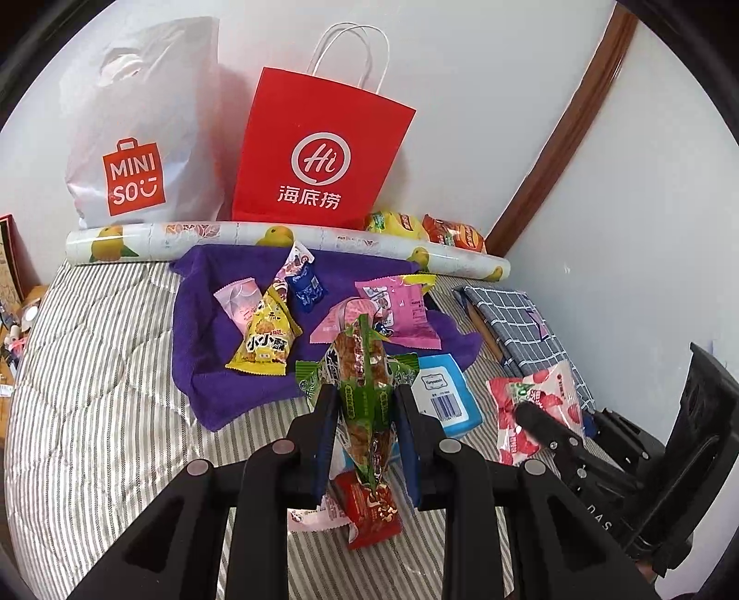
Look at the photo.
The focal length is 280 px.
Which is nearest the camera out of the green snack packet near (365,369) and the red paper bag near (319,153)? The green snack packet
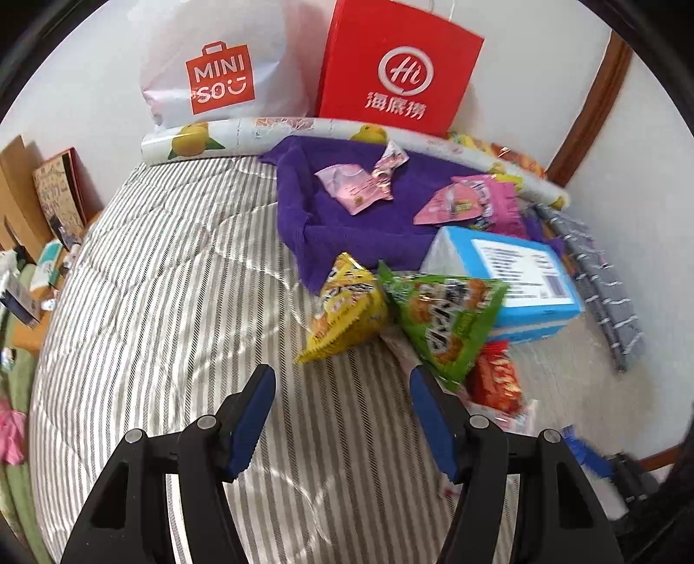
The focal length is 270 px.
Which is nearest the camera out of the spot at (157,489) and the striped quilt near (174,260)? The spot at (157,489)
